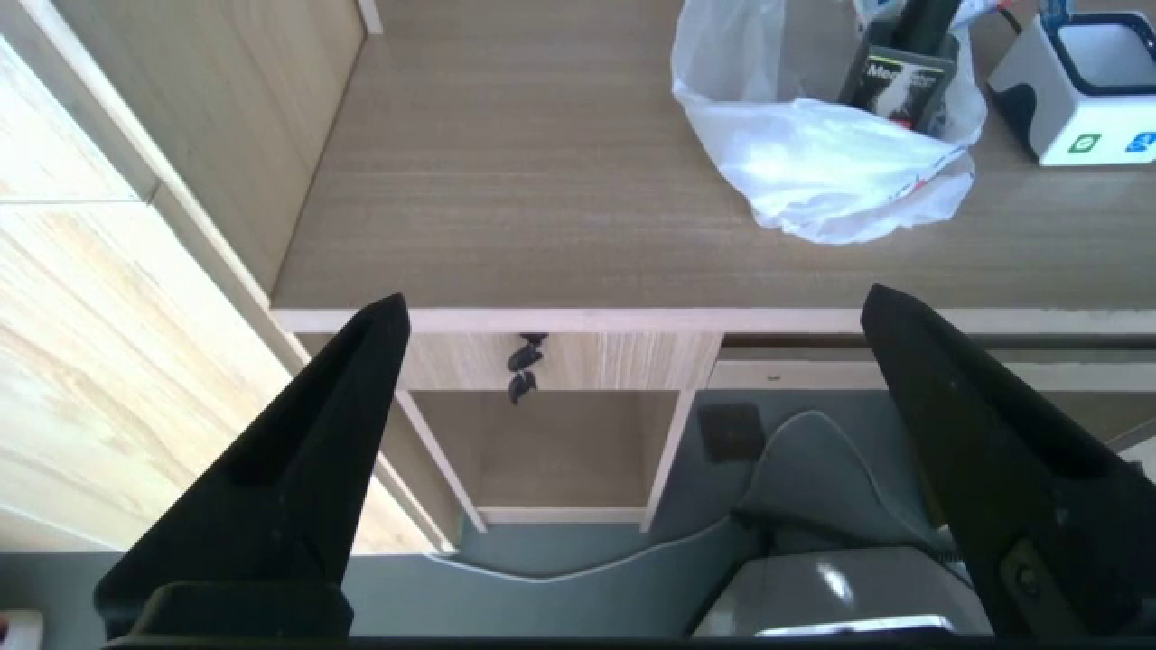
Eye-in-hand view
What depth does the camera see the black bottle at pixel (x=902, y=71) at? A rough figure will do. 16 inches
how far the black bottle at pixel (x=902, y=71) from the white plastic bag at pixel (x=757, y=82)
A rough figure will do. 5 inches
